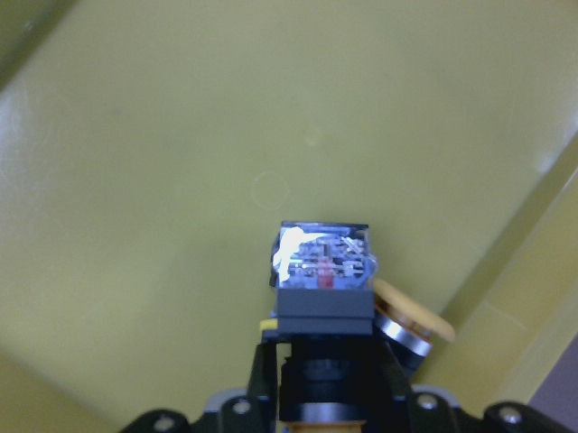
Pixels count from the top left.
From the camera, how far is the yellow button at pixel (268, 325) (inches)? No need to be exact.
Around 6 in.
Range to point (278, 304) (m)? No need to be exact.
Close to 0.14 m.
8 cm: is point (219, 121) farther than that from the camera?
yes
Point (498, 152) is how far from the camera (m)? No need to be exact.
It's about 0.19 m away.
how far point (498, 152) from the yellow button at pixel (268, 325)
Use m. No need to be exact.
They're about 0.13 m apart.
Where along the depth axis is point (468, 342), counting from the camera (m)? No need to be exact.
The depth is 0.19 m.
